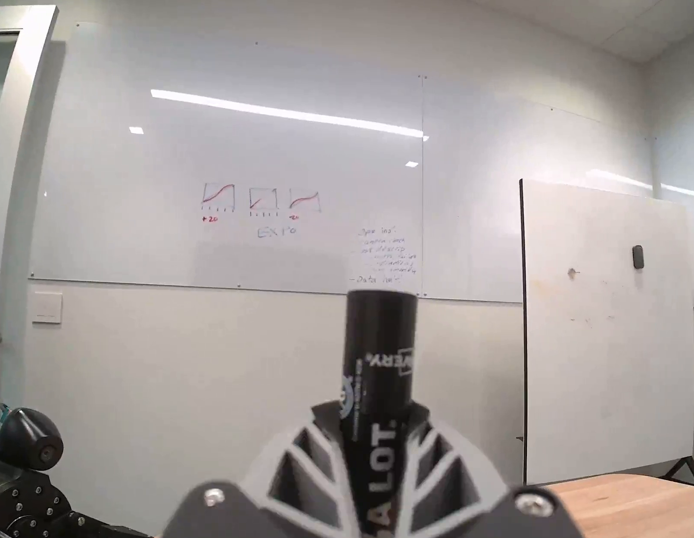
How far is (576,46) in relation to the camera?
2.611 m

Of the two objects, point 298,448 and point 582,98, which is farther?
point 582,98

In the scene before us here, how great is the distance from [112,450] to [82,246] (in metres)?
0.865

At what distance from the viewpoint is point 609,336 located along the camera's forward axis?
77.77 inches

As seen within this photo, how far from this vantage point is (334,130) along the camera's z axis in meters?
2.088

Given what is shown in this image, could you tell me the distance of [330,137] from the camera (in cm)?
207.6

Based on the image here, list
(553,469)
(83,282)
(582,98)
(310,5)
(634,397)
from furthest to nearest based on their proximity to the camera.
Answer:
(582,98) → (310,5) → (634,397) → (553,469) → (83,282)

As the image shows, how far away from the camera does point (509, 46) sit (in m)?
2.454

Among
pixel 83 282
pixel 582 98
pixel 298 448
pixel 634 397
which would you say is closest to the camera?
pixel 298 448

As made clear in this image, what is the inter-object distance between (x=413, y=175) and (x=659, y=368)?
1699 mm

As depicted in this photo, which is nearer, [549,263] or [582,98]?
[549,263]

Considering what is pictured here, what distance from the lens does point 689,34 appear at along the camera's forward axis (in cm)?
233.9

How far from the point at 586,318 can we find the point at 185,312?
189.7 centimetres

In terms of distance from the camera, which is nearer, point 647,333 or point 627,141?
point 647,333

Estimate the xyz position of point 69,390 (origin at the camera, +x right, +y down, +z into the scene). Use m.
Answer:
(-1.156, 0.490, 1.629)

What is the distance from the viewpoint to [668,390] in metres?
2.013

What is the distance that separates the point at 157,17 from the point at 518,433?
279.7cm

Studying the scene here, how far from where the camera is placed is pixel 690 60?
2.347 meters

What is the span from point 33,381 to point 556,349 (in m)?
2.331

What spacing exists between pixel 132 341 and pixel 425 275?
1379mm

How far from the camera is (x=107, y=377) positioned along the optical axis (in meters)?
1.677

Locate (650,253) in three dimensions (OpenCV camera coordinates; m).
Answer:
(1.657, -0.105, 2.092)

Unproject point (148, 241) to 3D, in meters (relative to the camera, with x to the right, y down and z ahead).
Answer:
(-0.857, -0.125, 1.802)
